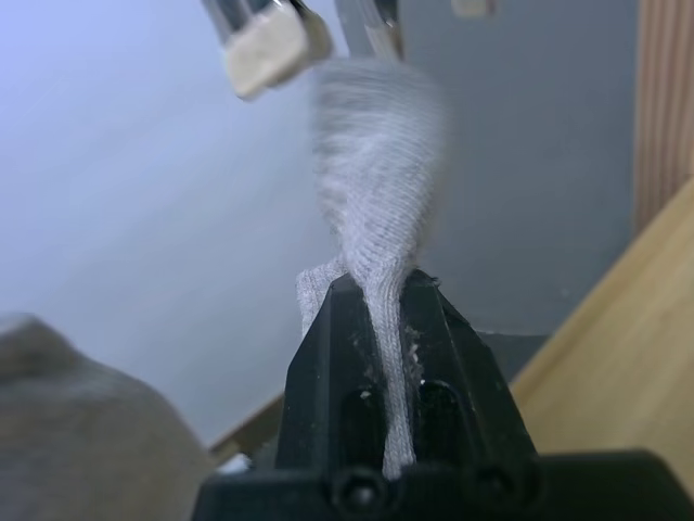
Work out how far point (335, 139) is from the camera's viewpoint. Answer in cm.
10 centimetres
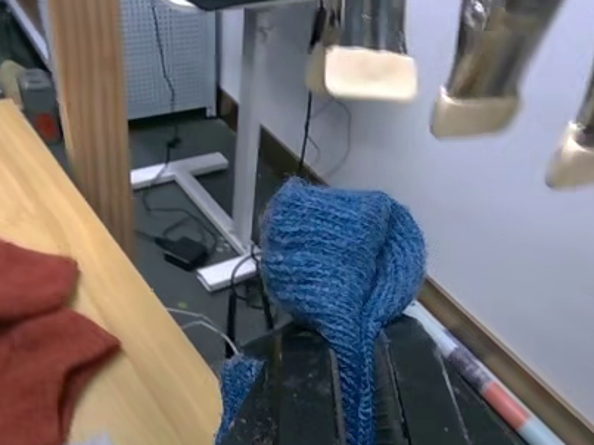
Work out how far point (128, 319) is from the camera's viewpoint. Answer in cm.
33 centimetres
